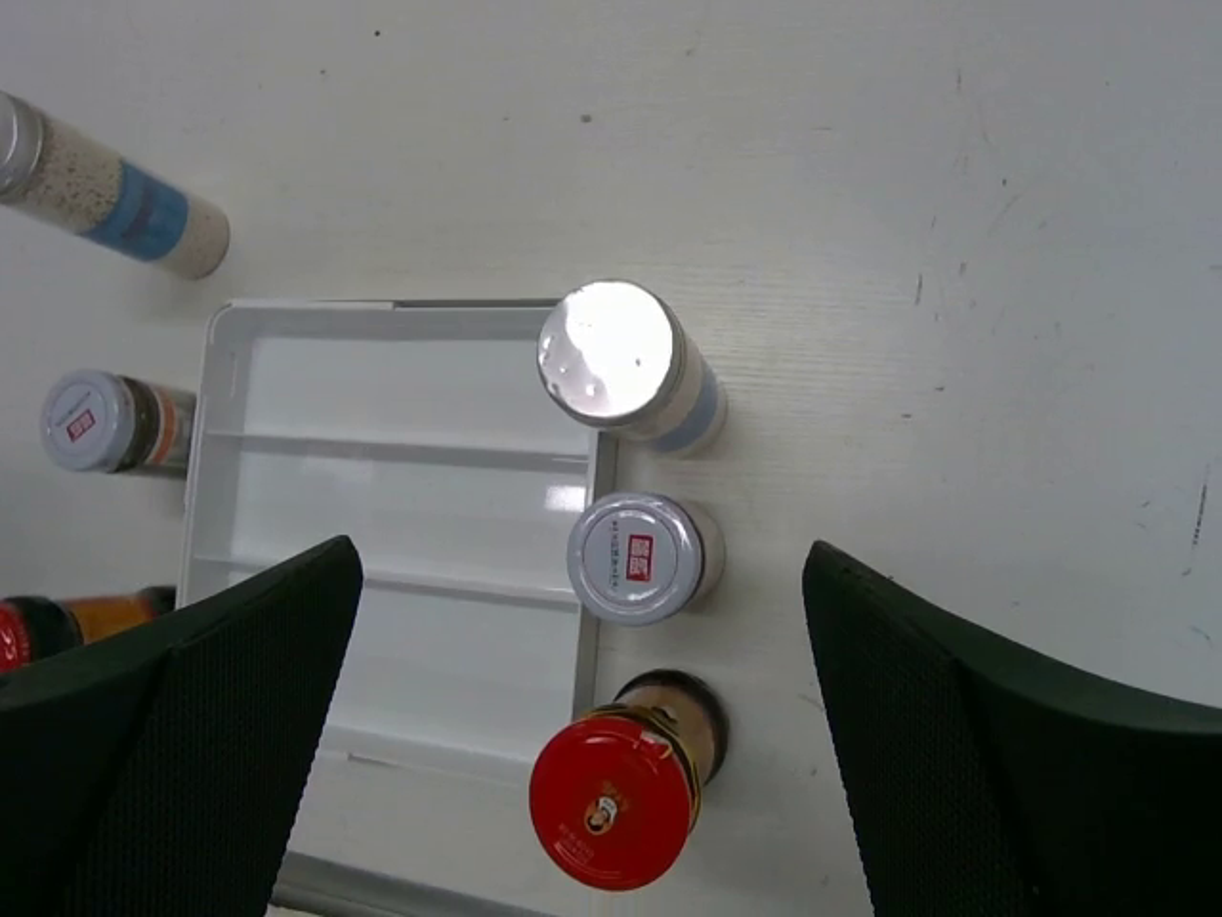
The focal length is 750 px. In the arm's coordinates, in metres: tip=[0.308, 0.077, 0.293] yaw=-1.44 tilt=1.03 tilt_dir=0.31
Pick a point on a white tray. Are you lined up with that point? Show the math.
White tray: at (392, 425)
Spot straight below the gripper: (745, 557)
Error right in the image: about -0.223 m
Error up in the image: about 0.084 m
Image right, in the arm's axes = (cos(yaw), sin(yaw)) = (cos(-1.44), sin(-1.44)) = (0.130, -0.991)
Image up, in the arm's axes = (-sin(yaw), cos(yaw)) = (0.991, 0.130)
Move = error right * image right + error up * image up = -0.223 * (0.130, -0.991) + 0.084 * (0.991, 0.130) = (0.054, 0.232) m
Target = tip + move = (0.308, 0.077) + (0.054, 0.232) = (0.362, 0.309) m
Length of the move = sqrt(0.054^2 + 0.232^2) = 0.238 m
Lined up (within 0.02 m)? 0.238 >= 0.02, so no
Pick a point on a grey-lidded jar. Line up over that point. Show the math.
Grey-lidded jar: at (621, 367)
Spot straight below the gripper: (745, 557)
Error right in the image: about -0.031 m
Error up in the image: about 0.074 m
Image right, in the arm's axes = (cos(yaw), sin(yaw)) = (cos(-1.44), sin(-1.44)) = (0.130, -0.991)
Image up, in the arm's axes = (-sin(yaw), cos(yaw)) = (0.991, 0.130)
Move = error right * image right + error up * image up = -0.031 * (0.130, -0.991) + 0.074 * (0.991, 0.130) = (0.069, 0.040) m
Target = tip + move = (0.308, 0.077) + (0.069, 0.040) = (0.377, 0.117) m
Length of the move = sqrt(0.069^2 + 0.040^2) = 0.080 m
Lined up already (within 0.02 m)? 0.080 >= 0.02, so no
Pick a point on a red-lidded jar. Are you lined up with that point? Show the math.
Red-lidded jar: at (621, 774)
Spot straight below the gripper: (745, 557)
Error right in the image: about -0.032 m
Error up in the image: about -0.084 m
Image right, in the arm's axes = (cos(yaw), sin(yaw)) = (cos(-1.44), sin(-1.44)) = (0.130, -0.991)
Image up, in the arm's axes = (-sin(yaw), cos(yaw)) = (0.991, 0.130)
Move = error right * image right + error up * image up = -0.032 * (0.130, -0.991) + (-0.084) * (0.991, 0.130) = (-0.087, 0.021) m
Target = tip + move = (0.308, 0.077) + (-0.087, 0.021) = (0.221, 0.098) m
Length of the move = sqrt((-0.087)^2 + 0.021^2) = 0.089 m
Lined up (within 0.02 m)? 0.089 >= 0.02, so no
